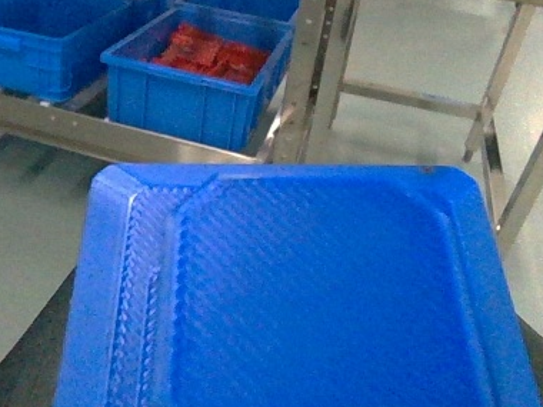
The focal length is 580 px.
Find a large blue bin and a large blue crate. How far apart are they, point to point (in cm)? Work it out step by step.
Large blue bin: pixel (207, 110), depth ≈ 122.7 cm
Large blue crate: pixel (262, 307), depth ≈ 6.5 cm
Gap in the image plane ≈ 4.6 cm
Depth gap = 122.7 − 6.5 = 116.2 cm
Distance = √(gap in the image plane² + depth gap²) = √(4.6² + 116.2²) = 116.3 cm
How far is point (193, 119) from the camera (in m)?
1.249
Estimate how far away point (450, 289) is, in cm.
6.4
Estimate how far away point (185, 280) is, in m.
0.066
